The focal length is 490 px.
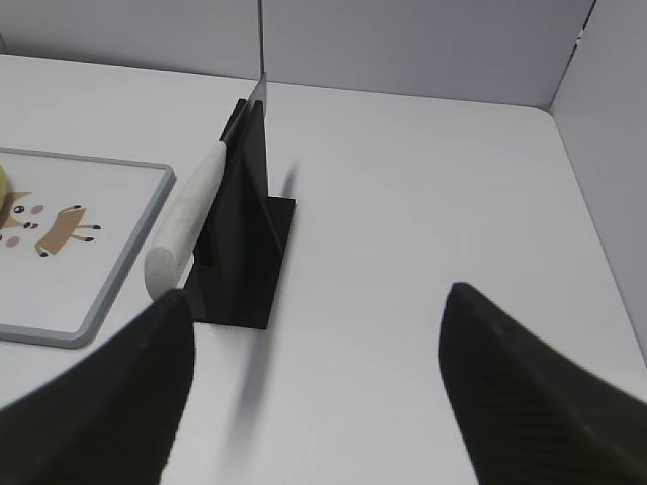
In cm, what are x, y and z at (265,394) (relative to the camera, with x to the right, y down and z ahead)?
(-4.4, 12.4, 36.1)

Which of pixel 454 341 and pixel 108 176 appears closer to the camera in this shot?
pixel 454 341

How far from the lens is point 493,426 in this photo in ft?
0.30

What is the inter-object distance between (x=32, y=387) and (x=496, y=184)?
463 millimetres

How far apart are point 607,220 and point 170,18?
22.12 inches

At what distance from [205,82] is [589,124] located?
1.539ft

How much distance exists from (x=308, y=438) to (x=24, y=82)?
58.3cm

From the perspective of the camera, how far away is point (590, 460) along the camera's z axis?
64 mm

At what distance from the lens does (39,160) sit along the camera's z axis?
1.738 feet

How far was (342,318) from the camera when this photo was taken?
1.342ft

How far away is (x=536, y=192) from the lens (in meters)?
0.53

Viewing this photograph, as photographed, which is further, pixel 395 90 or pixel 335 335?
pixel 395 90

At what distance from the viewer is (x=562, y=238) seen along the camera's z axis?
1.588 feet

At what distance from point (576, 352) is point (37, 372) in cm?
41.1

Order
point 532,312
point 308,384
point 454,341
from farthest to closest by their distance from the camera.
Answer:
point 532,312 → point 308,384 → point 454,341

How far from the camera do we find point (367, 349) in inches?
15.36

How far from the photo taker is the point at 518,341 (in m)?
0.09

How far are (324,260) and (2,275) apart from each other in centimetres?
27.2

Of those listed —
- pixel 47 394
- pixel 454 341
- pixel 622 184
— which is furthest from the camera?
pixel 622 184

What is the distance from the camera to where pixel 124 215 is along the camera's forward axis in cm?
47.5

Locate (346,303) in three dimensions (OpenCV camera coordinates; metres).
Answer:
(0.017, 0.067, 0.420)

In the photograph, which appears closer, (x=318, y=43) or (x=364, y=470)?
(x=364, y=470)

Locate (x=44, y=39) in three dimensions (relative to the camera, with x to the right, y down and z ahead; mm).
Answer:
(-386, -254, 688)
